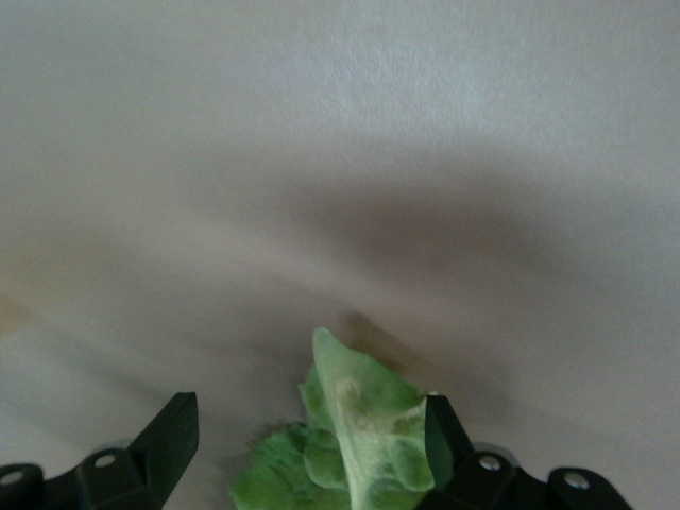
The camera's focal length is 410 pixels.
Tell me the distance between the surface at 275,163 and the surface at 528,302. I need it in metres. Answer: 0.106
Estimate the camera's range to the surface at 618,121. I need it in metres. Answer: 0.128
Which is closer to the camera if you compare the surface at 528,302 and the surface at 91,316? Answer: surface at 528,302
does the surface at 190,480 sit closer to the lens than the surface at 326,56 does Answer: no
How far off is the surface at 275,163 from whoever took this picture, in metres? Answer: 0.154
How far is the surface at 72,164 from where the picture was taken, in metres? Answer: 0.172
